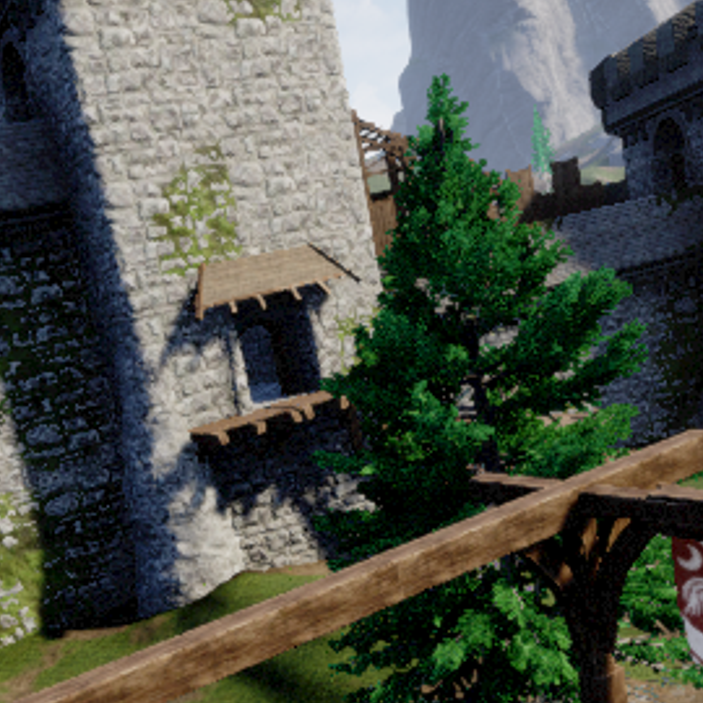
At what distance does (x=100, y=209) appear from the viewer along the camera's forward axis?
25432mm

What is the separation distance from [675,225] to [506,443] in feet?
97.3

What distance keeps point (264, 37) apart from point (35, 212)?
367 inches

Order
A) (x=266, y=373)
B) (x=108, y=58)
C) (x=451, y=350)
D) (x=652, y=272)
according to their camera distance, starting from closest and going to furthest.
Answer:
(x=451, y=350) < (x=108, y=58) < (x=266, y=373) < (x=652, y=272)

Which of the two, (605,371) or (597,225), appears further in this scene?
(597,225)

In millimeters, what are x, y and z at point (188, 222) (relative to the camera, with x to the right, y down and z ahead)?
(-5317, -3981, 26895)

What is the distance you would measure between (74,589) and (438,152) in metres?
21.3

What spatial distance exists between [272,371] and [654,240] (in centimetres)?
1649

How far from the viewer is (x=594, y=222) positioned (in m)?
37.2

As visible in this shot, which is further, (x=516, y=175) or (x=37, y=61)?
(x=516, y=175)

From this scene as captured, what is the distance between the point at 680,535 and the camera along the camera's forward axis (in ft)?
23.3

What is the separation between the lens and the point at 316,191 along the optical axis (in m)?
29.8

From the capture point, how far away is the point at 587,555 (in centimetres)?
791

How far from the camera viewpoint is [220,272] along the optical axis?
27241mm

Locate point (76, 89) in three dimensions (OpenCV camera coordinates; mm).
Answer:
(-8263, -7631, 25078)

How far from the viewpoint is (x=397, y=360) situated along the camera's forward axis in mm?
10948

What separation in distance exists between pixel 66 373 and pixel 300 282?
27.5 ft

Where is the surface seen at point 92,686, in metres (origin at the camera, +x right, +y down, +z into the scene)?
(-1.71, 2.21, 5.05)

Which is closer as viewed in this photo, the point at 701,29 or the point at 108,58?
the point at 108,58

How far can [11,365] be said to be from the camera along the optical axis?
26.0 meters

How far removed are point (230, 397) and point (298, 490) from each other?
169 inches

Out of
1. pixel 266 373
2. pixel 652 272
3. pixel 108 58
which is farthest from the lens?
pixel 652 272

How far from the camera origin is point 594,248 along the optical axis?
3724 cm
